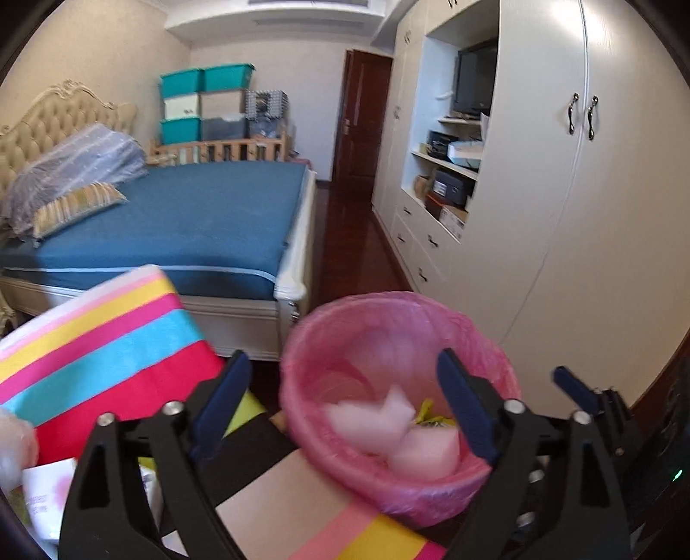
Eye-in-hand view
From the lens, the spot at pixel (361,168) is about 3.471 m away.
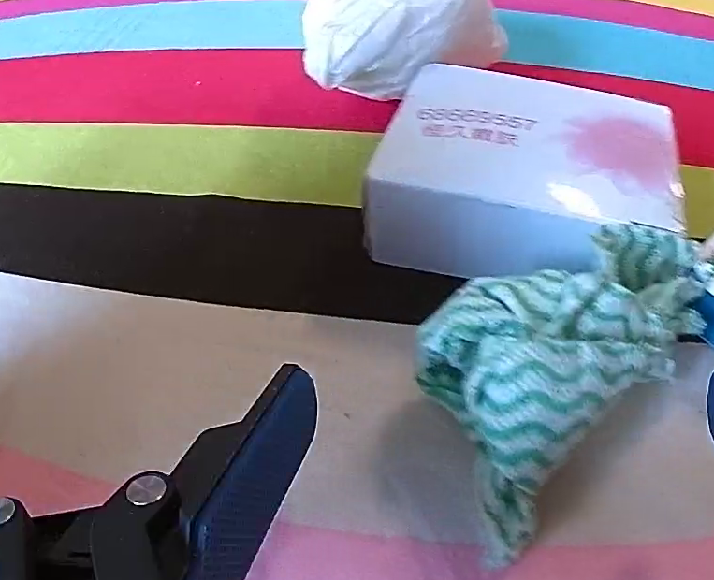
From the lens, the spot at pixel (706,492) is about 0.117 m away.
